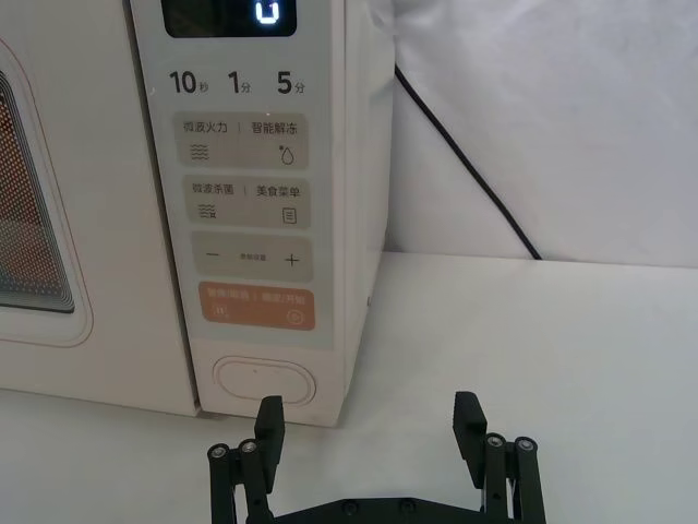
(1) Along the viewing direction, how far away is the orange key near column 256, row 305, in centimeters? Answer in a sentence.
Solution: The orange key near column 256, row 305 lies at roughly 21.0 cm from the camera.
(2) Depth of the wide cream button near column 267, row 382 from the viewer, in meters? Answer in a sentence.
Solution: From the viewpoint of this photo, the wide cream button near column 267, row 382 is 0.231 m away.
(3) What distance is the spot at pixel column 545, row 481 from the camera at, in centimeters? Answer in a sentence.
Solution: The distance between the lens and the spot at pixel column 545, row 481 is 22.7 cm.
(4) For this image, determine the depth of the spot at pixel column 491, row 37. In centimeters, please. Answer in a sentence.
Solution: Seen from the camera, the spot at pixel column 491, row 37 lies at a depth of 39.2 cm.
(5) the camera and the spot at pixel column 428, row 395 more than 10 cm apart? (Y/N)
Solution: Y
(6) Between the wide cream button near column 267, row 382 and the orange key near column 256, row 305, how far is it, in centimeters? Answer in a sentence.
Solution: From the orange key near column 256, row 305 to the wide cream button near column 267, row 382 it is 4.9 cm.
